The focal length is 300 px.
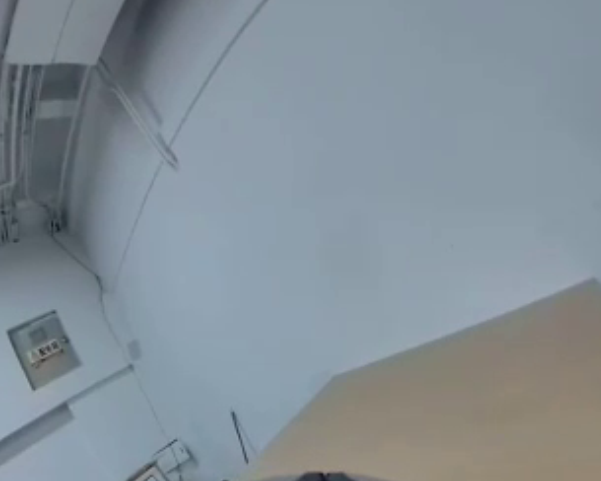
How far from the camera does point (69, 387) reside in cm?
189.5

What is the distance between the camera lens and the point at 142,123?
1.540m

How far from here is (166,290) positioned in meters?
1.769

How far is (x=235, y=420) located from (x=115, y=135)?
2002mm

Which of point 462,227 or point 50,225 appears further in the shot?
point 50,225

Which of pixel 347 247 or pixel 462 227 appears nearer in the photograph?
pixel 462 227

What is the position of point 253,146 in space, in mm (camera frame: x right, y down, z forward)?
(-182, -366, 1194)

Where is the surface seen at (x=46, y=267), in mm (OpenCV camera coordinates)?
(-2298, 88, 2306)

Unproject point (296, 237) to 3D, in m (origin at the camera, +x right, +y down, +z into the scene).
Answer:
(-0.015, -0.012, 1.136)

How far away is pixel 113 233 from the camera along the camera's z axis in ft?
6.821

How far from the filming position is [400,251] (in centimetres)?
91.2

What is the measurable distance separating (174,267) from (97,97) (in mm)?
1359

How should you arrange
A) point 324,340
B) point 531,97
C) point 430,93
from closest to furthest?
point 531,97
point 430,93
point 324,340

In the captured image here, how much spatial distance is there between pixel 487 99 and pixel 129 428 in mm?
3003

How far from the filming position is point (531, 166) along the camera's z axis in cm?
67.3

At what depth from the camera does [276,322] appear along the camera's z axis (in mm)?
1263

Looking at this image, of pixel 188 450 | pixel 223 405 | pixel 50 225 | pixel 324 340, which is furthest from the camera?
pixel 50 225

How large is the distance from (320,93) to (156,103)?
0.981 meters

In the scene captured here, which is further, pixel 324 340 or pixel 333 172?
pixel 324 340

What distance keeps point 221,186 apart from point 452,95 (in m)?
0.939

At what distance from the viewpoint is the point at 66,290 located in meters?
2.310

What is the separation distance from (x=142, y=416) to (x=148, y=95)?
2380 mm

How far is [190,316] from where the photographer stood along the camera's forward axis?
166.9 centimetres
